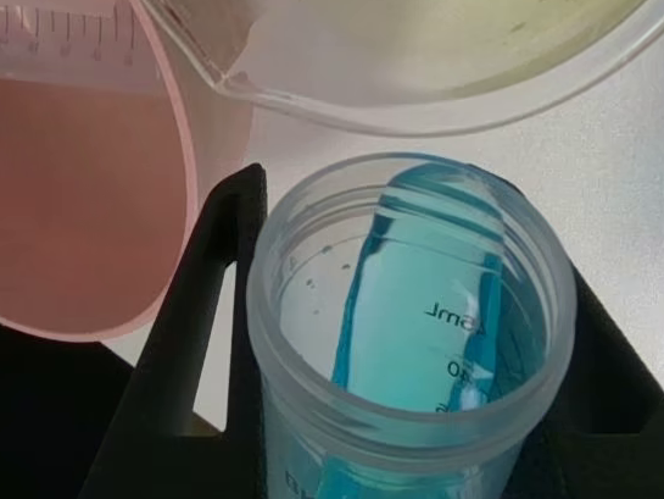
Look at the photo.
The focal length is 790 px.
what depth is the spot at x=185, y=118 at
roughly 5.9 inches
Between the spot at x=71, y=250 and the spot at x=658, y=220, which is further from where the shot was taken?
the spot at x=71, y=250
In this picture, how far from the camera is the spot at x=151, y=473?
roughly 2.9 inches
Compare the spot at x=110, y=208 with the spot at x=222, y=452: which one is closer to the camera?
the spot at x=222, y=452
How far apart are the spot at x=321, y=49 and the spot at x=151, y=473 in real space, point to point?
roughly 6.5 inches
For this image, is the spot at x=321, y=49 less than 20 inches away from the camera? Write 1 for yes and 0 for no.
1
